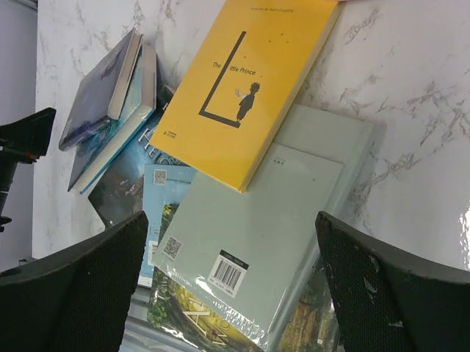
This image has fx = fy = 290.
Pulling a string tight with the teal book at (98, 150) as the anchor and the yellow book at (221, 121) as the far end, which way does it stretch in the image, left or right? Right
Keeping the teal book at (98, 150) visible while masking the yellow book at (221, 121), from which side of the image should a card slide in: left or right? Right
